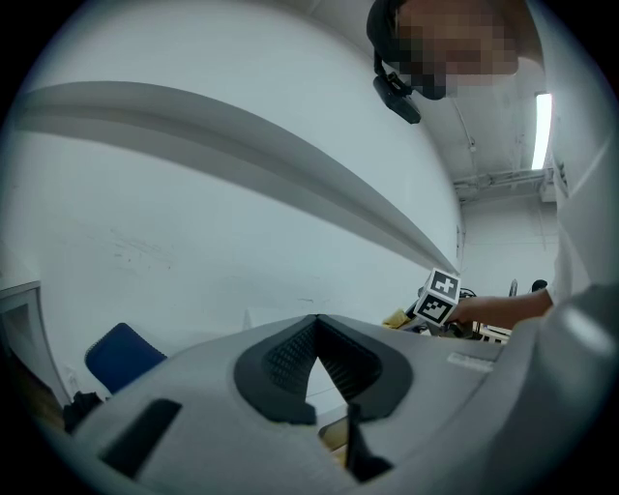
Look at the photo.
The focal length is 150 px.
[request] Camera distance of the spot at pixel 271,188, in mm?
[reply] Its depth is about 511 millimeters.
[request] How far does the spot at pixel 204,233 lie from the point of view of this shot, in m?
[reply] The depth is 0.396 meters.
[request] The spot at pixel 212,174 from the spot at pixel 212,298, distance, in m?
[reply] Roughly 0.407 meters in a straight line.
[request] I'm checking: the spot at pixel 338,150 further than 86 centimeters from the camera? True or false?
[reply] False.
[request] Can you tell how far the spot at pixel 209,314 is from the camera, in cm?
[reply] 38.9 centimeters or so.
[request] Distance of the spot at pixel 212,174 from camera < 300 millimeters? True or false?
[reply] False.
